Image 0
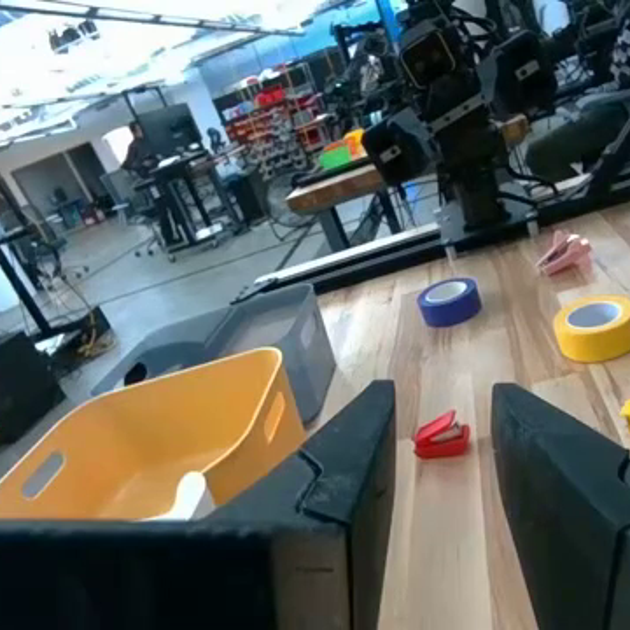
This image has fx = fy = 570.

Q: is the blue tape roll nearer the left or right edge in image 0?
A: right
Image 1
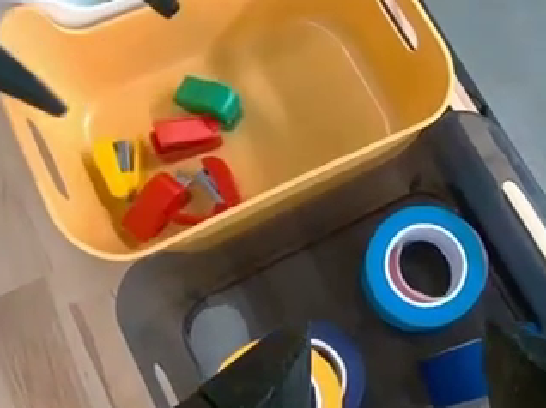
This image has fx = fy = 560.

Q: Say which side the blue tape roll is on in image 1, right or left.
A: right
